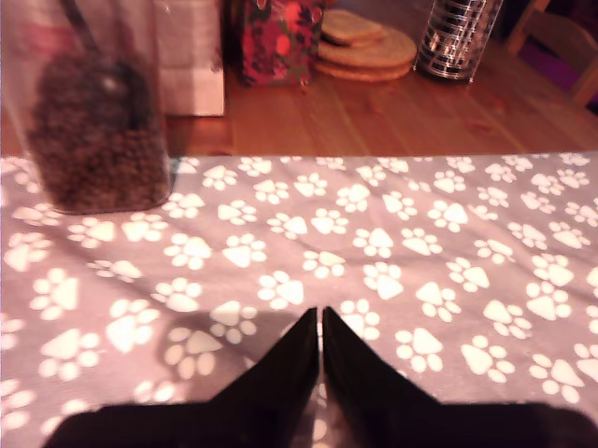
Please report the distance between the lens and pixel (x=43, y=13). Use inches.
9.0 inches
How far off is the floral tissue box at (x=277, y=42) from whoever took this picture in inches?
20.2 inches
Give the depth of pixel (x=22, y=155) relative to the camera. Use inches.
14.9 inches
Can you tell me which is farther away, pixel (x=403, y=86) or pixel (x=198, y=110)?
pixel (x=403, y=86)
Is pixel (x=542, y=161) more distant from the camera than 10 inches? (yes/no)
yes
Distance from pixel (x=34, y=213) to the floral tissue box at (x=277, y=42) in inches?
13.1 inches
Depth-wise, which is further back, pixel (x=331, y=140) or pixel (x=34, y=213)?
pixel (x=331, y=140)
